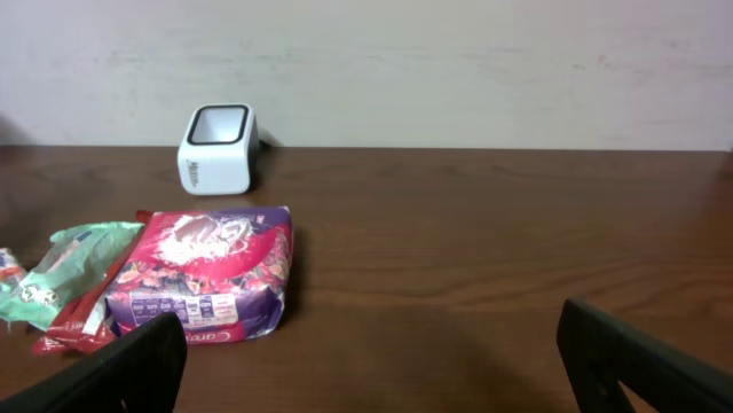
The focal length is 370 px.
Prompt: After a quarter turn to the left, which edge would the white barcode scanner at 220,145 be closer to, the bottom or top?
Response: bottom

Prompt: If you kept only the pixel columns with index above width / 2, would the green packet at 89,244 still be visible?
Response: no

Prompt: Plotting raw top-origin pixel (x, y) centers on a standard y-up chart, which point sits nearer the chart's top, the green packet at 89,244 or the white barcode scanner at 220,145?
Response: the green packet

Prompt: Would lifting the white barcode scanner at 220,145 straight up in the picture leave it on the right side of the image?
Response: no

